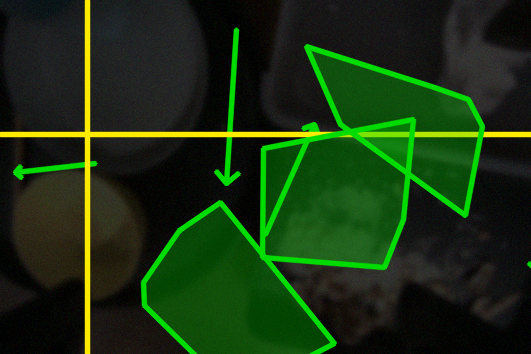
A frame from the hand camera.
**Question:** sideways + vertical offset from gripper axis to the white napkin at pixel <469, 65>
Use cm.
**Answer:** 16.1 cm right, 5.0 cm up

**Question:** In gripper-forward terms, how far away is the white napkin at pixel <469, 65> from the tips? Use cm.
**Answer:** approximately 16.9 cm

